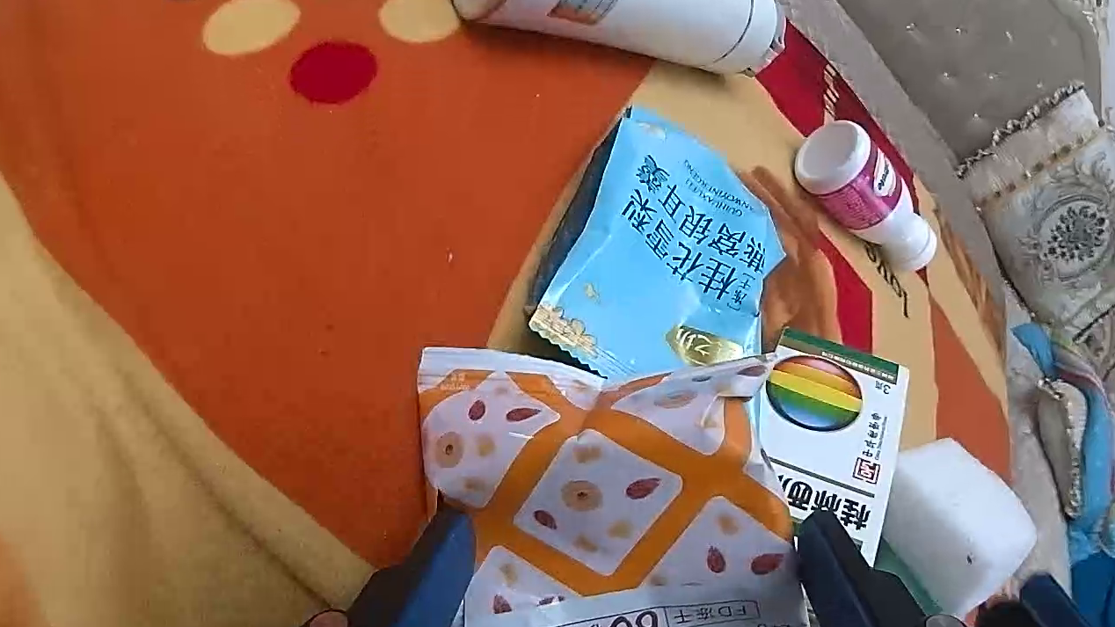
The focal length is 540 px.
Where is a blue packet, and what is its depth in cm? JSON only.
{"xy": [669, 262], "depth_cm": 16.0}
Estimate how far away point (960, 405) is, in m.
0.349
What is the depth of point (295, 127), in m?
0.121
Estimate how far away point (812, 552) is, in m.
0.102
